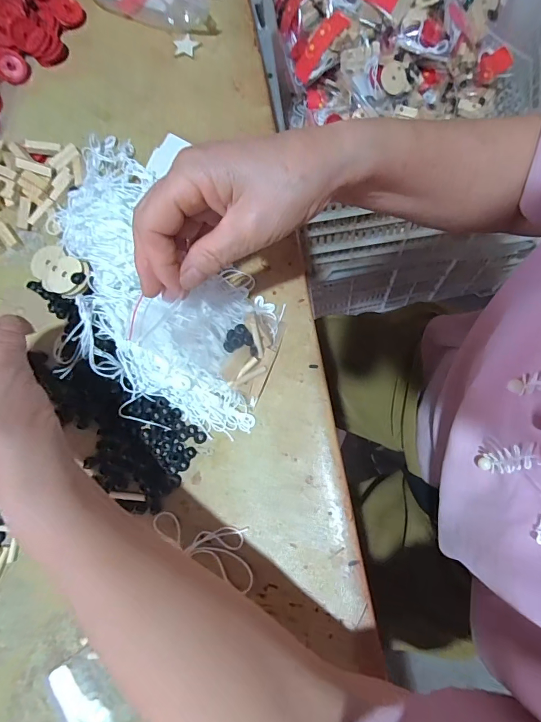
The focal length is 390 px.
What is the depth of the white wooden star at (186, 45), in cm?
40.4
